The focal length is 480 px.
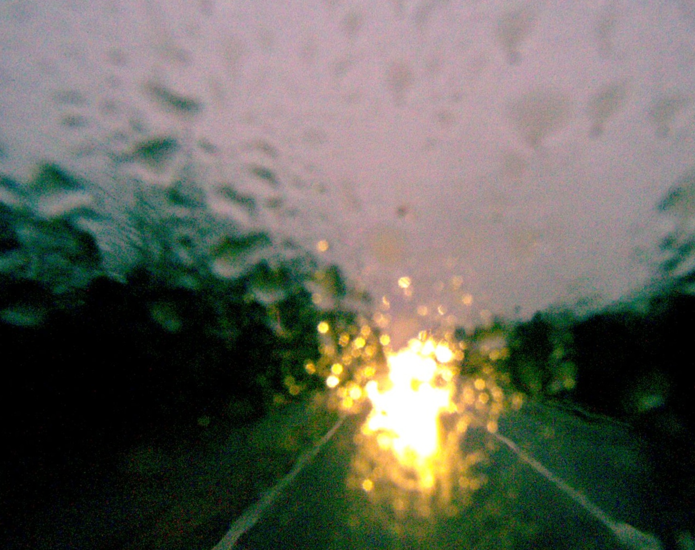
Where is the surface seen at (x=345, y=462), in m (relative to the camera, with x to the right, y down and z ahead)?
(-0.02, 3.11, 7.54)

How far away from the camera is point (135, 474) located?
855 centimetres

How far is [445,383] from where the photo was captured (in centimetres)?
2899

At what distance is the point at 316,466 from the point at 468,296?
230 inches

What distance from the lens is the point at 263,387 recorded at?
21429 mm

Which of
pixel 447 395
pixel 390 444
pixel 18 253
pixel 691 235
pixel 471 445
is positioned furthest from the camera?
pixel 18 253

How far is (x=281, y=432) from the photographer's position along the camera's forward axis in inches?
495

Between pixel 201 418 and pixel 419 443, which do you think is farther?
pixel 201 418

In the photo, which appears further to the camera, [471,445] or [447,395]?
[447,395]

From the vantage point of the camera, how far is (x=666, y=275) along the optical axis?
1598 centimetres

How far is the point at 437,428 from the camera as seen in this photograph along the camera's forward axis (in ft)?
34.7

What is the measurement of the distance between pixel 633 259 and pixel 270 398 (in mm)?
15945

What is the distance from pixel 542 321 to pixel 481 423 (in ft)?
200

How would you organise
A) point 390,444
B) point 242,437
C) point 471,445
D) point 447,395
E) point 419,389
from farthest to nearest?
point 419,389
point 447,395
point 242,437
point 390,444
point 471,445

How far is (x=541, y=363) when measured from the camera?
3078 centimetres

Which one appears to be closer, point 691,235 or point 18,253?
point 691,235

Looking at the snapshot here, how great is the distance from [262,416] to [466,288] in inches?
588

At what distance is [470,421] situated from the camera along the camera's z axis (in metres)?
11.6

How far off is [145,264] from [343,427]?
1570 cm

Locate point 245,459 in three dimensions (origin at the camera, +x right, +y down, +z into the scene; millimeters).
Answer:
(-1955, 3600, 9055)

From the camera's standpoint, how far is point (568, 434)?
942 cm

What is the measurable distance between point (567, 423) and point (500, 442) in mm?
3869

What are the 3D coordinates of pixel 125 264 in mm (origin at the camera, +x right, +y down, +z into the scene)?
(-9592, -181, 22754)
